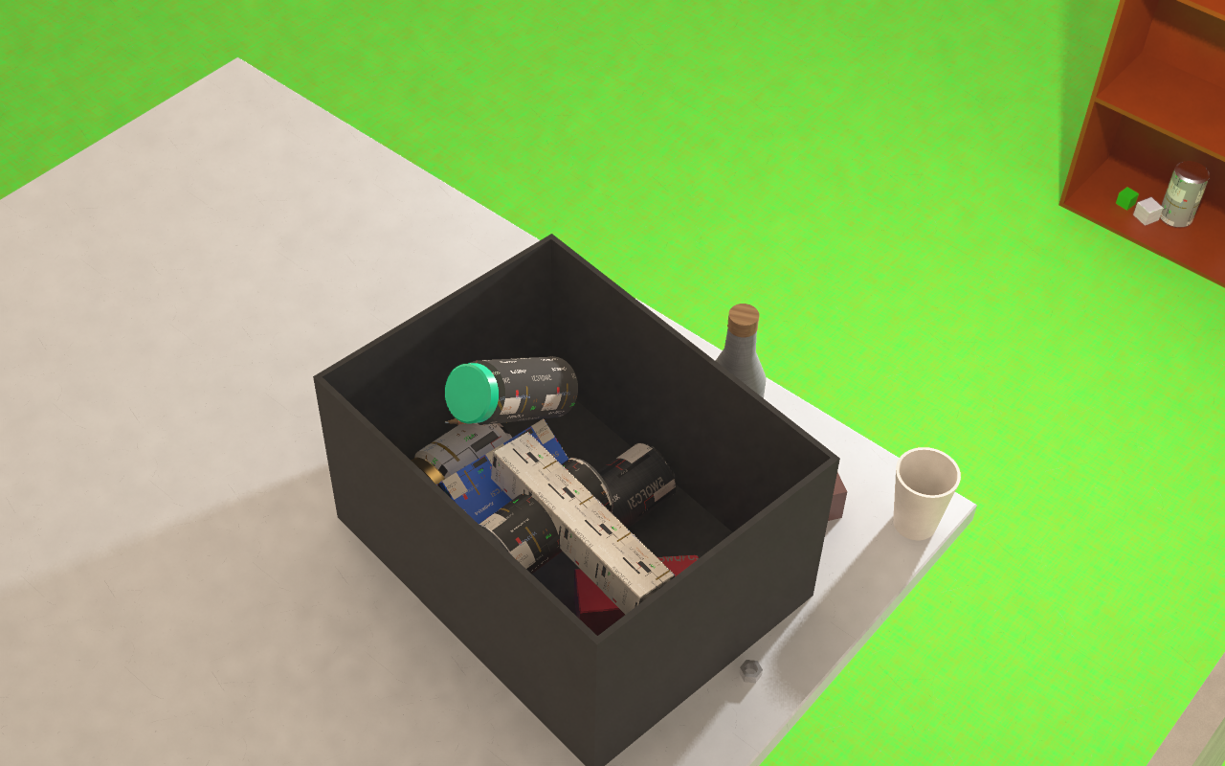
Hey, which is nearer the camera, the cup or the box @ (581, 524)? The box
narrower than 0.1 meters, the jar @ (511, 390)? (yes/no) Yes
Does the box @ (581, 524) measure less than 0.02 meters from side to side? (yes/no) No
